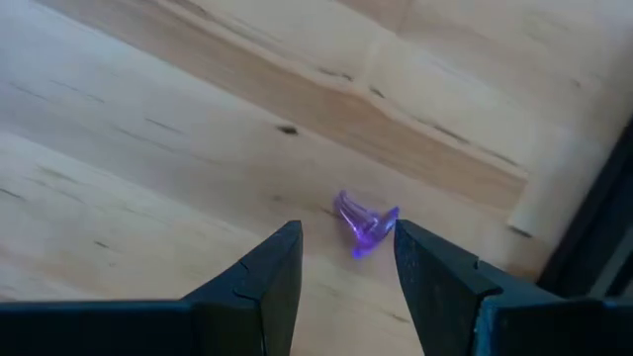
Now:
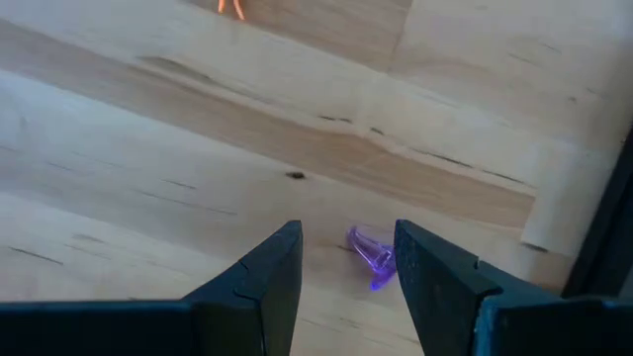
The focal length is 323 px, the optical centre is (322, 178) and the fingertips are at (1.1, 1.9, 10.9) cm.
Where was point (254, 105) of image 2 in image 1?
[252, 48]
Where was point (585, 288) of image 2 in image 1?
[562, 275]
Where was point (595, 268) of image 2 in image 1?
[575, 256]
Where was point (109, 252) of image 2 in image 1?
[79, 192]
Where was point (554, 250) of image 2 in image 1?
[537, 236]
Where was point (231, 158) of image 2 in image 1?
[224, 105]
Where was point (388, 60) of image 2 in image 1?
[399, 19]
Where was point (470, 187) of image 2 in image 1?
[465, 164]
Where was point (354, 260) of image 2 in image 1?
[339, 226]
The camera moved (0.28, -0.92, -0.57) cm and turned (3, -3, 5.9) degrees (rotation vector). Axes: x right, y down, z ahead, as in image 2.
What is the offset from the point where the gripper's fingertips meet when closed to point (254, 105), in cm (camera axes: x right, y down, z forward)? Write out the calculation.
Same point in image 1: (252, 48)
Lens distortion: small
With the camera's turn undone = (252, 48) rotated by (-3, 3, -5.9) degrees = (259, 75)
Disparity in y = 75 - 105 = -30 px
Pixels from centre = 75 - 178 = -103 px
Depth = (focal length × move down - pixels from centre × move ahead) / disparity = (323 × (-0.92) - (-103) × (-0.57)) / (-30) = (-297.16 - 58.71) / (-30) = -355.87 / (-30) = 11.9 cm
Right of the camera = (x - centre x) × depth / focal length = (254 - 322) × 11.9 / 323 = -2.5 cm
Down from the camera = (y - centre y) × depth / focal length = (105 - 178) × 11.9 / 323 = -2.7 cm
Offset = (right, down, depth) - fingertips = (-2.5, -2.7, 11.9) - (1.1, 1.9, 10.9) = (-3.6, -4.6, 1.0) cm
Is that point where the fingertips would close? no
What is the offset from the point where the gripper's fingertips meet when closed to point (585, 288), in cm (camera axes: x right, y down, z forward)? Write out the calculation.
Same point in image 1: (562, 275)
Lens distortion: small
With the camera's turn undone = (562, 275) rotated by (-3, 3, -5.9) degrees = (604, 271)
Disparity in x = 604 - 585 = 19 px
Pixels from centre = 604 - 322 = 282 px
Depth = (focal length × move right - pixels from centre × move ahead) / disparity = (323 × 0.28 - 282 × (-0.57)) / 19 = (90.44 - (-160.74)) / 19 = 251.18 / 19 = 13.2 cm
Right of the camera ≈ 10.9 cm
Down from the camera ≈ 4.6 cm
Offset = (right, down, depth) - fingertips = (10.9, 4.6, 13.2) - (1.1, 1.9, 10.9) = (9.8, 2.7, 2.3) cm
Is that point where the fingertips would close? no
